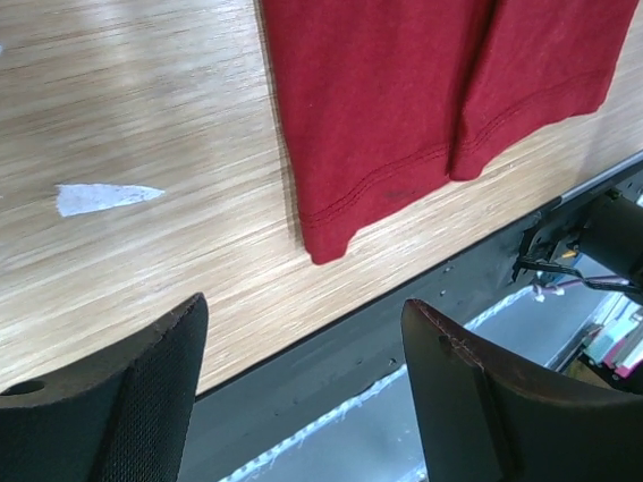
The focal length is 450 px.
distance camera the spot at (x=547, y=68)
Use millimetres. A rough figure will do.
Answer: 249 mm
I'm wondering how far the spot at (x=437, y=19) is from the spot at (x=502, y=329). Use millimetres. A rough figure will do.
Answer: 397 mm
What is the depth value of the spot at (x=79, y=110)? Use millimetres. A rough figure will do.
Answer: 133 mm
